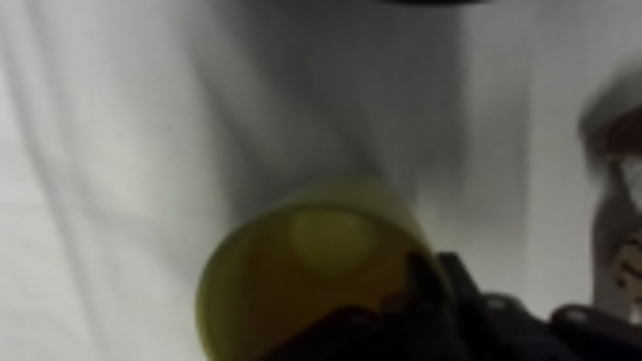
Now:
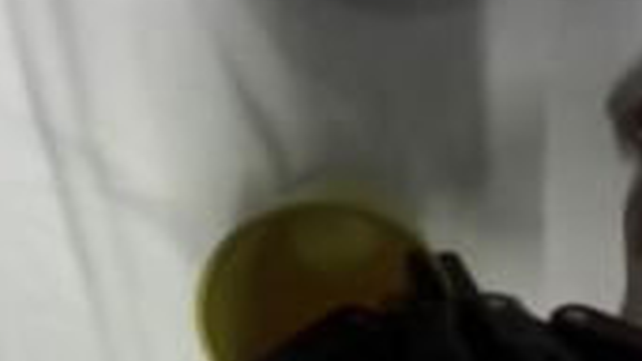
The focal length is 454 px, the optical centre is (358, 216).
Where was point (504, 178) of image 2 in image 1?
[480, 194]
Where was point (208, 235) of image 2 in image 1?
[192, 250]
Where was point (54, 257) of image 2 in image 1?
[37, 273]
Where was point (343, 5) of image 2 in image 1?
[323, 26]
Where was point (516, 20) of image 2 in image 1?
[492, 43]
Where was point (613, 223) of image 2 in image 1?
[583, 235]
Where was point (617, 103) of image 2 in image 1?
[588, 123]
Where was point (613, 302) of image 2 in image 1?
hidden
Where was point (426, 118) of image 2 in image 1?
[405, 137]
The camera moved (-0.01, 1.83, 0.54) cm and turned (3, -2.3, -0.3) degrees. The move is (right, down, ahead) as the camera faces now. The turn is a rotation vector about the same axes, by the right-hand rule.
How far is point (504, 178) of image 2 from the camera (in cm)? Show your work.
In image 1: (480, 194)
Lens distortion: small
With the camera's turn undone = (480, 194) rotated by (-3, 2.3, 0.3) degrees = (500, 218)
Shift in y = 218 - 178 = 40 px
Pixels from centre = 218 - 216 = 2 px
Depth = (focal length × move down - pixels from centre × move ahead) / shift = (454 × 1.83 - 2 × 0.54) / 40 = (830.82 - 1.08) / 40 = 829.74 / 40 = 20.7 cm
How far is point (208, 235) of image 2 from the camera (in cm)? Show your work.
In image 1: (192, 250)
Lens distortion: small
With the camera's turn undone = (192, 250) rotated by (-3, 2.3, 0.3) degrees = (211, 273)
Shift in y = 273 - 235 = 38 px
Pixels from centre = 273 - 216 = 57 px
Depth = (focal length × move down - pixels from centre × move ahead) / shift = (454 × 1.83 - 57 × 0.54) / 38 = (830.82 - 30.78) / 38 = 800.04 / 38 = 21.1 cm
